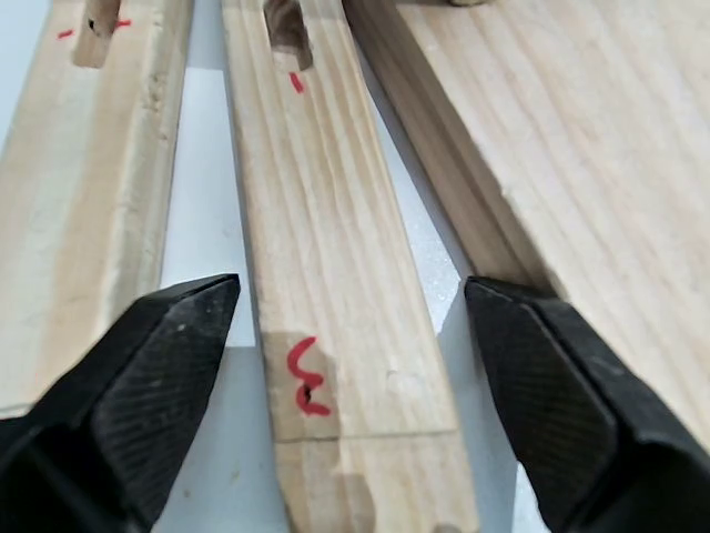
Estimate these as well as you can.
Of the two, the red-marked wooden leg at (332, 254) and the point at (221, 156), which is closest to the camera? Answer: the red-marked wooden leg at (332, 254)
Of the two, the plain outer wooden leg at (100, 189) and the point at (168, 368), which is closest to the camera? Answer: the point at (168, 368)
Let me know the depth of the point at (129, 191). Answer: 8.7 centimeters
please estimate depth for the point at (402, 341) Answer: 8.0 centimeters
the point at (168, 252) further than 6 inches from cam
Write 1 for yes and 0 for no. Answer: 0
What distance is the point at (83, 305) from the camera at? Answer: 7.7 centimeters
